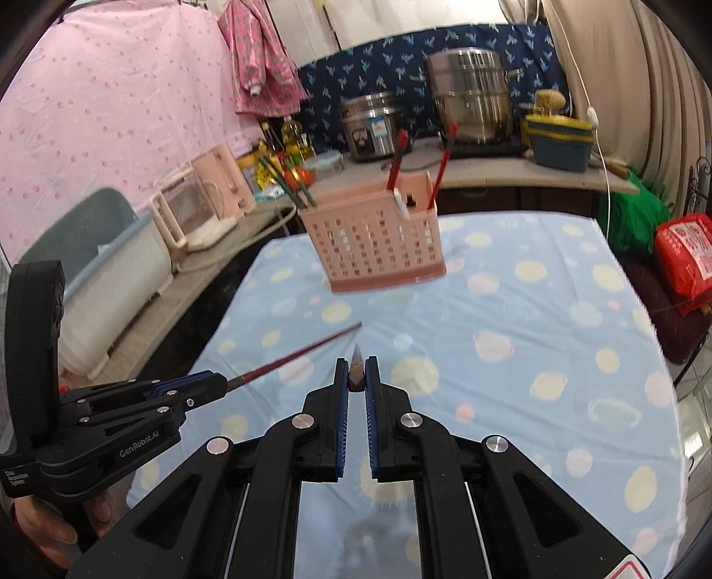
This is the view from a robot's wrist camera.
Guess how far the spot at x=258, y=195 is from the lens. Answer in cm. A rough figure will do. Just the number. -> 88
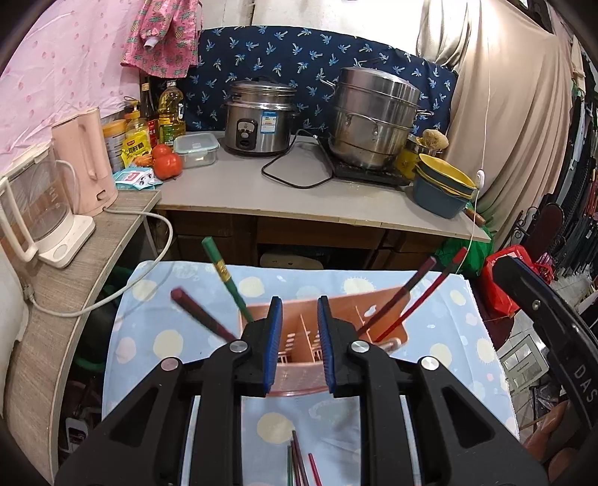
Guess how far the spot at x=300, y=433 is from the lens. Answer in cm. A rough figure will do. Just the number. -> 22
